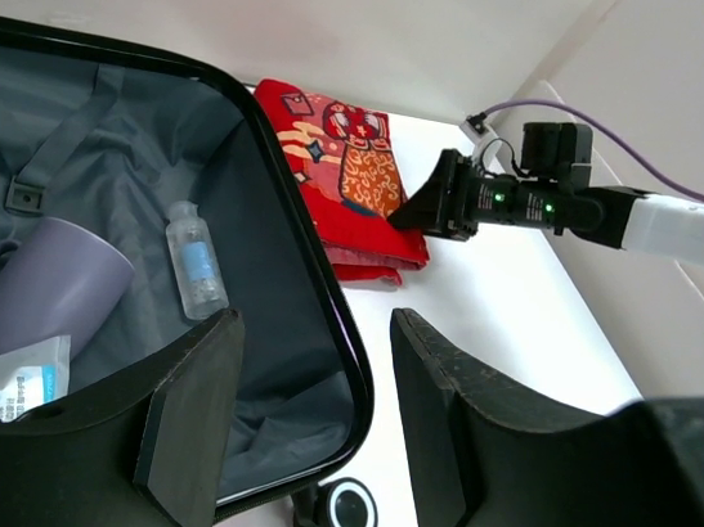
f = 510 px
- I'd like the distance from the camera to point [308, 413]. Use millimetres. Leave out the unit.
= 405
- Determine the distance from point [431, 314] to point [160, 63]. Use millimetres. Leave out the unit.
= 423
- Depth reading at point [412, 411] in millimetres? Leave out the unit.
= 109
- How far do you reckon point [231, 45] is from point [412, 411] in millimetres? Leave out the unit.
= 653
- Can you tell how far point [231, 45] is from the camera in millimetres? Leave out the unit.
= 652
